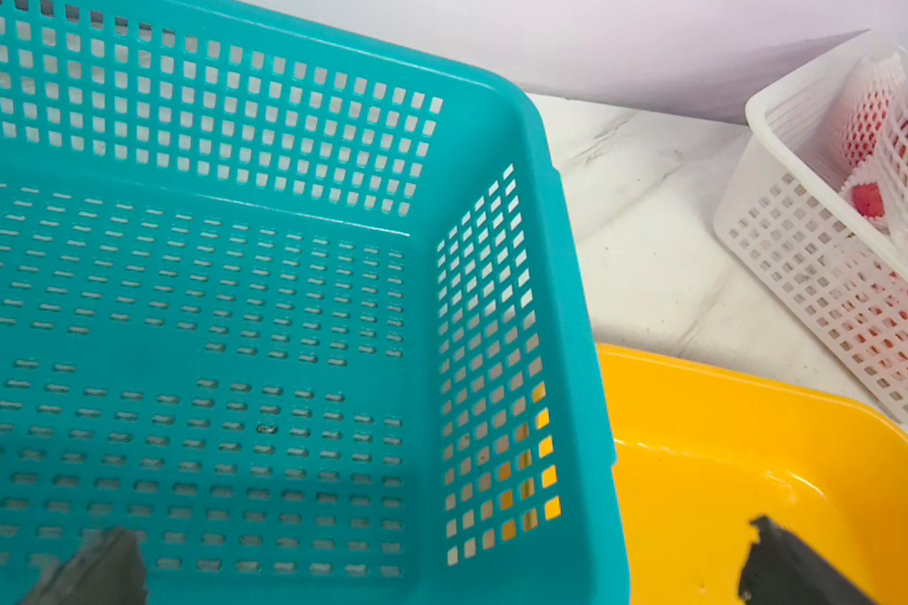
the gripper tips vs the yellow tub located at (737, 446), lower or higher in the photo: lower
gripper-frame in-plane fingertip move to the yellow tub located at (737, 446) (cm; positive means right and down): (17, 19)
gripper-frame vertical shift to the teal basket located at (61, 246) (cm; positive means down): 6
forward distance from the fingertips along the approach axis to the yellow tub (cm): 20
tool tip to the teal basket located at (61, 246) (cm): 29
